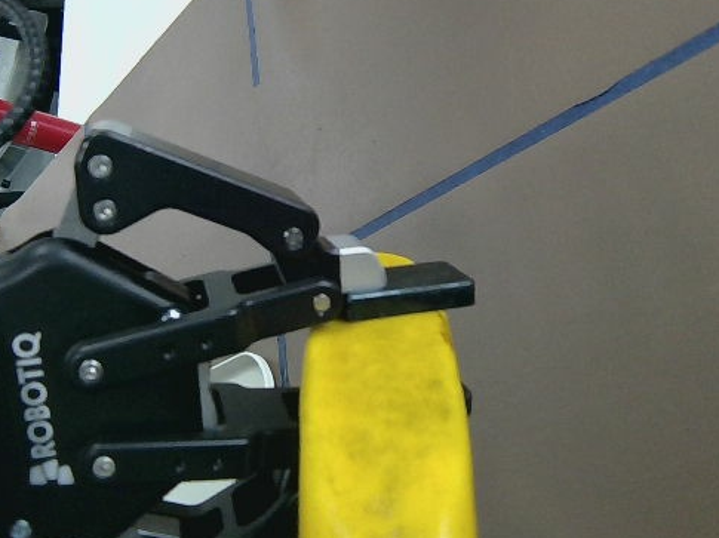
- Give me the depth of pixel (151, 68). [centimeters] Roughly is fine. Reply in plain English.
- The depth is 84 centimetres.
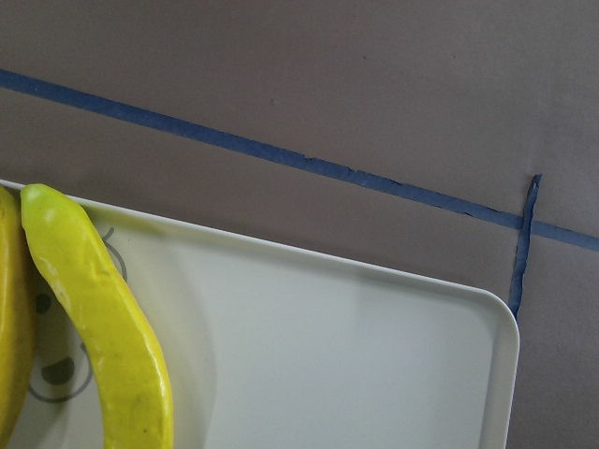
- Give me the depth of pixel (59, 416). [centimeters] Roughly is fine. Reply in plain English.
- The depth is 24 centimetres.
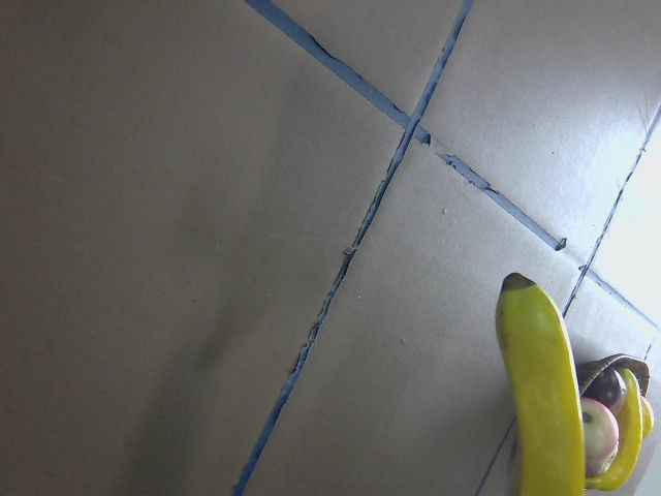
- Give me the depth of pixel (63, 376). [centimeters] Roughly is fine. Reply in plain English.
- The depth is 27 centimetres.
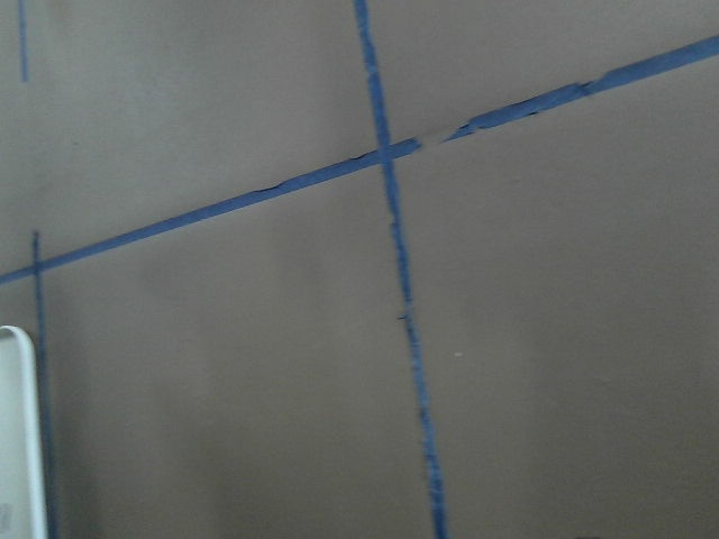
- Give me the depth of pixel (558, 220). [centimeters] Roughly is fine. Reply in plain English.
- The depth is 30 centimetres.
